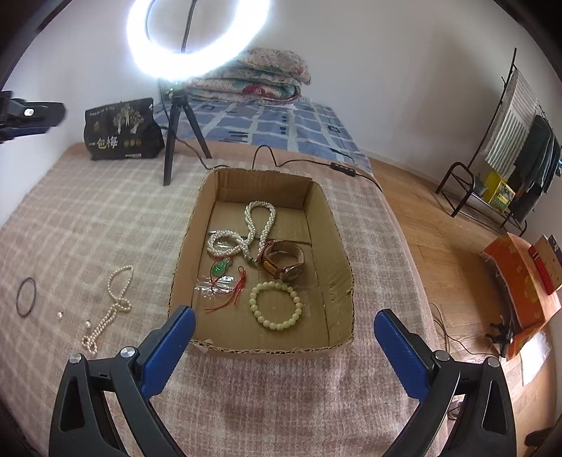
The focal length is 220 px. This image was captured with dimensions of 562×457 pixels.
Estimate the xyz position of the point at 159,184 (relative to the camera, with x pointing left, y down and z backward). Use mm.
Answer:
(239, -116, -358)

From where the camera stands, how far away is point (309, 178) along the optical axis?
334mm

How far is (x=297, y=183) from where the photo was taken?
13.43 inches

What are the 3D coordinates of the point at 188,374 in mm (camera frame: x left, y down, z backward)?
(95, 132, -175)

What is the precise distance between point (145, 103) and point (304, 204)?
0.417m

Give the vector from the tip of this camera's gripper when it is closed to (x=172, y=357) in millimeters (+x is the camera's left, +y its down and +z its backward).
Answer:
(48, 12, 54)

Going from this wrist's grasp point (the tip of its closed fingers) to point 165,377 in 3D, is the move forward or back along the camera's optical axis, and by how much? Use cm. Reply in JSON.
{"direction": "back", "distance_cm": 6.4}

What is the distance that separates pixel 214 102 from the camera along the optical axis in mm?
860

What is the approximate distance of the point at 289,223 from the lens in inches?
13.35

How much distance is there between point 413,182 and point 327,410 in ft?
5.978

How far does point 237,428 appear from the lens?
0.149 meters

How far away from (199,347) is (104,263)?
0.687ft

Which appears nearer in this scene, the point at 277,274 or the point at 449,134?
the point at 277,274

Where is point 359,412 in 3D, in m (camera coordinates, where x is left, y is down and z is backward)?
(-0.084, 0.184, -0.174)

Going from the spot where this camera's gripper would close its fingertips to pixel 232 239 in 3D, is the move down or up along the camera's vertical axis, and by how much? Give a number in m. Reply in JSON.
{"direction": "up", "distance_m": 0.043}

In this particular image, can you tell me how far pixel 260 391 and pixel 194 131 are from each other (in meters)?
0.462

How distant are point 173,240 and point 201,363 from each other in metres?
0.174

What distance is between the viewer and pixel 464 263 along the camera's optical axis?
0.950 m

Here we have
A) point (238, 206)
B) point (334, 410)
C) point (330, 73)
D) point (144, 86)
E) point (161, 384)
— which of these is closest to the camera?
point (161, 384)

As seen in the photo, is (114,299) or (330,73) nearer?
(114,299)

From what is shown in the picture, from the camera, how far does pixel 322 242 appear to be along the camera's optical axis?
0.292 metres

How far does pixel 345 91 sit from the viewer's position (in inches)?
47.67

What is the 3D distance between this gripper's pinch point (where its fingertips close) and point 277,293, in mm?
124

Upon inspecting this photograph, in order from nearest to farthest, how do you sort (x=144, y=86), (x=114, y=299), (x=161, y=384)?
(x=161, y=384) < (x=114, y=299) < (x=144, y=86)

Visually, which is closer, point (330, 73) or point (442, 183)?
point (330, 73)

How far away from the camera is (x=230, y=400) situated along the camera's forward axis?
0.167 meters

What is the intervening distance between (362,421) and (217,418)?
0.502 feet
